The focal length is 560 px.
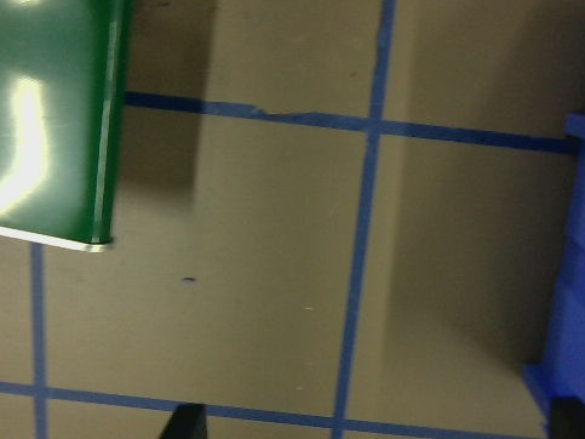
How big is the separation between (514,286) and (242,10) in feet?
0.919

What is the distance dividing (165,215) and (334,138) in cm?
13.8

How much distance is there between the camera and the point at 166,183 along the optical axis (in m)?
0.416

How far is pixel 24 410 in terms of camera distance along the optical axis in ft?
1.578

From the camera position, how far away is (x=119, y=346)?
0.457 metres

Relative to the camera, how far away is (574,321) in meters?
0.367

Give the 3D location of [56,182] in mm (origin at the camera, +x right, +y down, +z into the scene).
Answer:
(-141, -22, 348)

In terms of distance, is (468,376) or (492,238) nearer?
(492,238)

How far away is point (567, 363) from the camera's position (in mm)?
374

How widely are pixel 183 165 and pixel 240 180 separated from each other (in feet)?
0.138

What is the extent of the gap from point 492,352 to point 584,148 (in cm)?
16.9

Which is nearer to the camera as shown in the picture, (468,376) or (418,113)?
(418,113)

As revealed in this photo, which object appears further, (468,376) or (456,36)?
(468,376)

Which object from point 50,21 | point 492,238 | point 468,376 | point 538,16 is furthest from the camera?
point 468,376

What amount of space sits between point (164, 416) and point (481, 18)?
390 mm

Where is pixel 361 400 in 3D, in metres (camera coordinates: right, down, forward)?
(0.056, 0.145, 0.451)

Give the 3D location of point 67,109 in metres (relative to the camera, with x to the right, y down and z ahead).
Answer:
(-0.131, -0.064, 0.336)

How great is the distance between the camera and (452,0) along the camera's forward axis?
36.3 centimetres

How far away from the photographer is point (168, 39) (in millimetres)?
387

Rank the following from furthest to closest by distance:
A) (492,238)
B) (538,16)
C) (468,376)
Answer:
(468,376) > (492,238) > (538,16)

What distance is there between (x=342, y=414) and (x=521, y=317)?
162mm

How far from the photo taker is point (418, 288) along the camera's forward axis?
0.420 meters

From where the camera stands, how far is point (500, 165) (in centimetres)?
38.9
